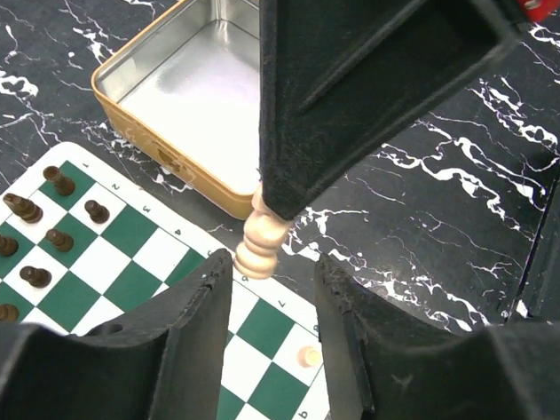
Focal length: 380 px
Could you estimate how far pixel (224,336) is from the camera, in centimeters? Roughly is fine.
14
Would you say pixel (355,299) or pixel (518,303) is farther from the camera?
pixel (518,303)
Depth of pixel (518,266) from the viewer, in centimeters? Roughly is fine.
37
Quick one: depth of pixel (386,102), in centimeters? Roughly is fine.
11
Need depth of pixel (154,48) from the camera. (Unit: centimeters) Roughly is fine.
38
